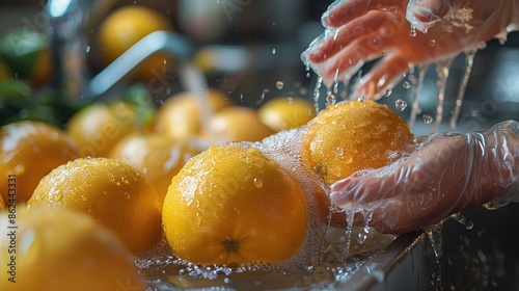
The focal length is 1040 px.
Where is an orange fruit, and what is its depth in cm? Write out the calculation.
Pixel: (235, 209)
Edge pixels: (163, 205), (307, 212)
Size in pixels = √((307 - 163)² + (212 - 205)²) = 144 px
Physical size ≈ 8.3 cm
Depth = focal length · physical size / size in pixels = 1040 · 8.3 / 144 = 59.9 cm
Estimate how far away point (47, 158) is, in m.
0.692
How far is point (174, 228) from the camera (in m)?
0.603
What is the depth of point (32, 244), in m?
0.496
